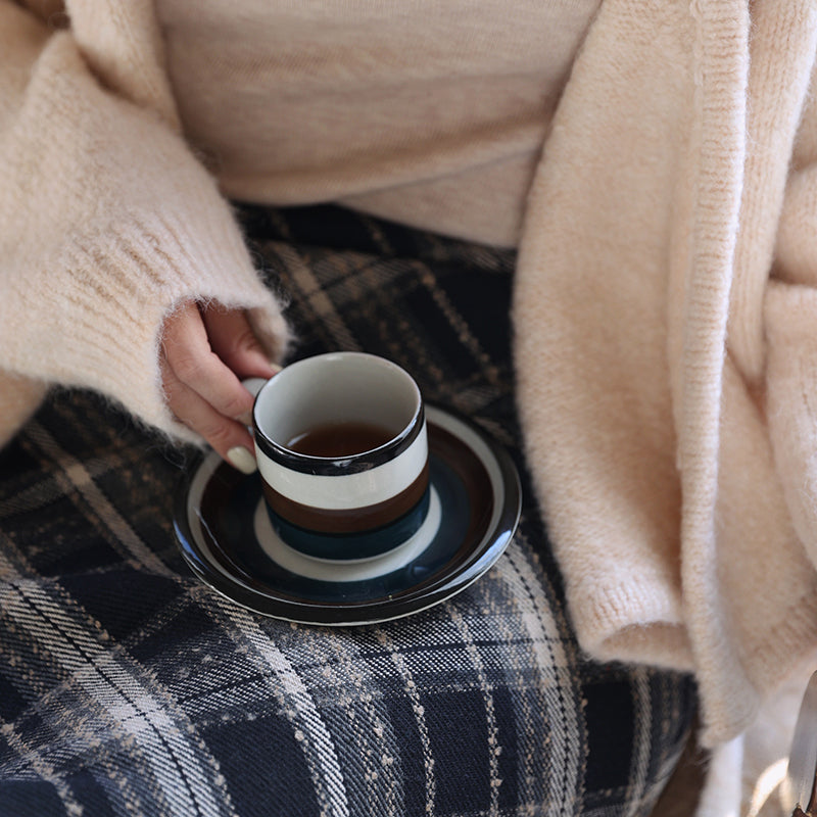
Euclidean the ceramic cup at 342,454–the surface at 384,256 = 135 millimetres
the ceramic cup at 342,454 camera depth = 597 millimetres
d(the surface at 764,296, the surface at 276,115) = 255 millimetres
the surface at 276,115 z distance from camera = 670 millimetres
